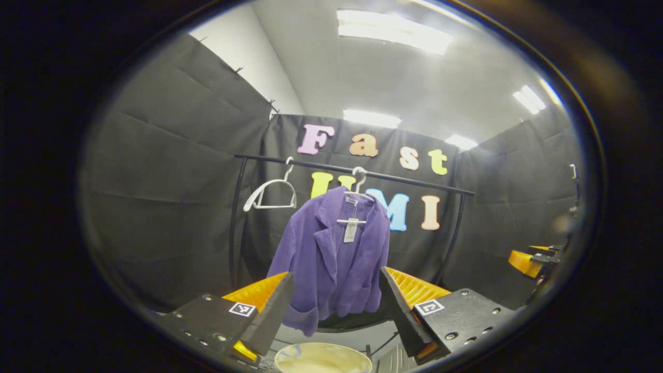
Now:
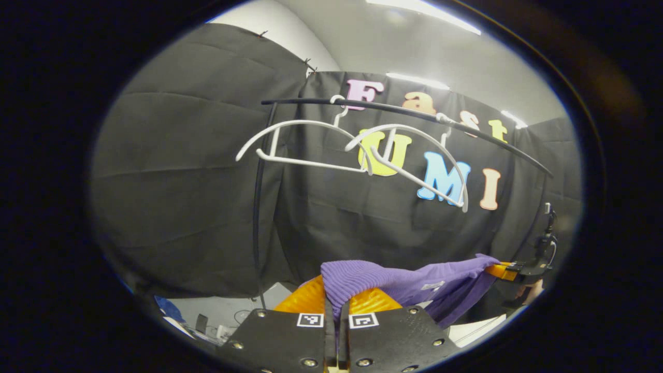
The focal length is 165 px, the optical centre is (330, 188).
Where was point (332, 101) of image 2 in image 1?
[287, 162]
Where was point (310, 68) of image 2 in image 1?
[273, 110]
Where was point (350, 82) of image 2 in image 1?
[306, 126]
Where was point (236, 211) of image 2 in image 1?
[208, 241]
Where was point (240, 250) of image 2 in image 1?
[213, 277]
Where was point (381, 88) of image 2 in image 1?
[332, 132]
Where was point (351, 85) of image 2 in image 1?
[307, 130]
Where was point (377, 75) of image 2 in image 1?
[331, 119]
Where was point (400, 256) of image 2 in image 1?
hidden
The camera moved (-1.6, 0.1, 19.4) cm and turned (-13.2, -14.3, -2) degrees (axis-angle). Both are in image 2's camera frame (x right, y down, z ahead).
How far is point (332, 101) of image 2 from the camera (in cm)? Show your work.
Same point in image 1: (287, 162)
Lens distortion: too large to triangulate
Depth by eye ≈ 34.0 cm
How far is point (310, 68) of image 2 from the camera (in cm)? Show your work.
Same point in image 1: (273, 110)
Lens distortion: too large to triangulate
Depth by eye ≈ 112.3 cm
